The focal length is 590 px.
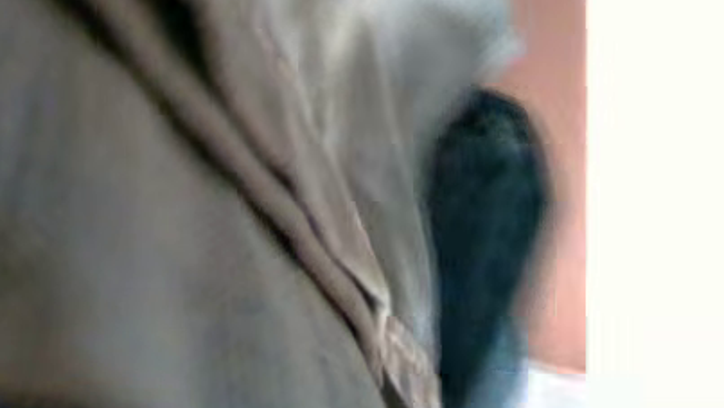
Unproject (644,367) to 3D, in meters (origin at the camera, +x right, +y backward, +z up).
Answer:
(0.384, -0.851, -0.224)

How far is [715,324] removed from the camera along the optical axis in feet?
2.33

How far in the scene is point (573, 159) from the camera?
20.97 inches

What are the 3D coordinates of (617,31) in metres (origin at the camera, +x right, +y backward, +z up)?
(0.209, -0.497, 0.143)

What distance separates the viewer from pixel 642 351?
0.82m

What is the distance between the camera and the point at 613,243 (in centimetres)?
69.5

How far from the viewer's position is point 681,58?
0.49 meters

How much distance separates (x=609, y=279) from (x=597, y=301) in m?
0.05

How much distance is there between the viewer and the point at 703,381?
0.81 meters

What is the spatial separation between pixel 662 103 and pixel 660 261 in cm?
22.1

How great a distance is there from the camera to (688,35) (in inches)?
18.64

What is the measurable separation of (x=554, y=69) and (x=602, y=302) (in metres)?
0.45

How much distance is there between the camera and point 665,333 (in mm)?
768

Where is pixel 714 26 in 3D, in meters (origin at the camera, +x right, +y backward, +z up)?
(0.263, -0.459, 0.134)

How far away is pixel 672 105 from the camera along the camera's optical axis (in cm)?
52.7
